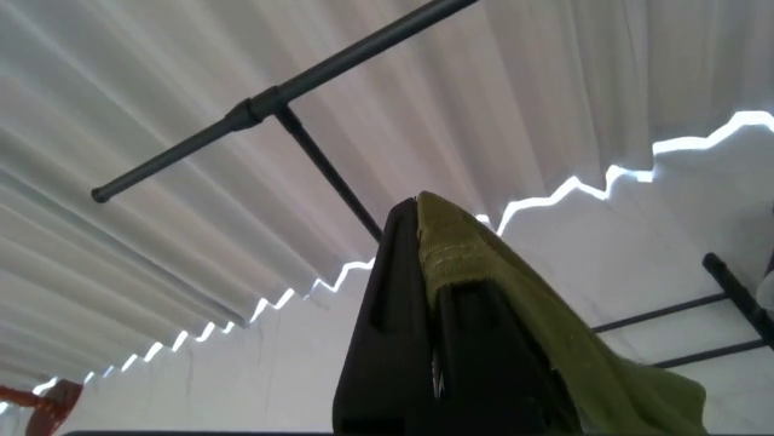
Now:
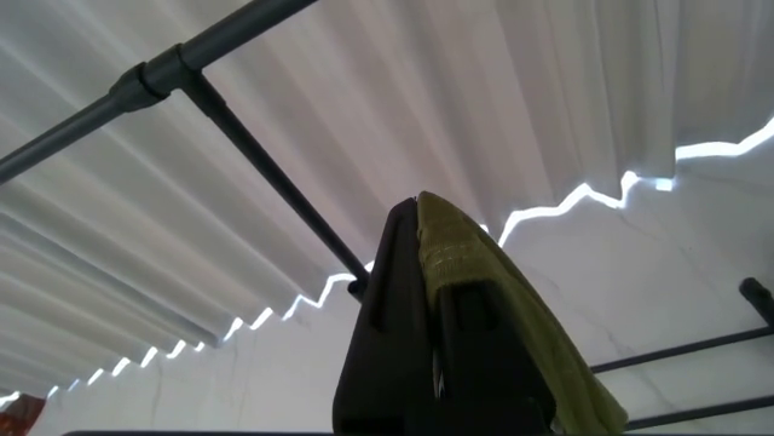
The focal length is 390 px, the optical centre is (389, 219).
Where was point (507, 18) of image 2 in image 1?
[502, 36]
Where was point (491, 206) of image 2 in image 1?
[491, 197]
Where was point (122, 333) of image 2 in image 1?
[157, 318]
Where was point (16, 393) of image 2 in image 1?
[53, 379]
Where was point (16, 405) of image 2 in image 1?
[55, 391]
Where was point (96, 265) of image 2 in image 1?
[138, 256]
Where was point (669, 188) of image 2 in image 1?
[649, 179]
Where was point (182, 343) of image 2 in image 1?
[211, 326]
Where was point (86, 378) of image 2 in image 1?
[120, 364]
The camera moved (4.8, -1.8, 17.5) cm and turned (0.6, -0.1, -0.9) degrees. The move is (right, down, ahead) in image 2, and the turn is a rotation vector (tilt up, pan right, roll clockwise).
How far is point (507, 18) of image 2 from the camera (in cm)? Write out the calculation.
In image 1: (502, 36)
Lens distortion: small
Without the rotation = (502, 36) rotated by (-0.6, 0.1, 0.9) degrees = (505, 43)
Disparity in y = 43 − 18 = 25 px
Pixels from centre = 43 − 219 = -176 px
Depth = (focal length × move down − pixels from centre × move ahead) ÷ disparity = (390 × (-1.8) − (-176) × 17.5) ÷ 25 = (-702 − (-3080)) ÷ 25 = 2378 ÷ 25 = 95.1 cm
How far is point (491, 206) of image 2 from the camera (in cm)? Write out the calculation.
In image 1: (491, 197)
Lens distortion: small
Without the rotation = (491, 197) rotated by (-0.6, 0.1, 0.9) degrees = (492, 203)
Disparity in y = 203 − 206 = -3 px, too small to triangulate
Depth ≈ 138.7 cm
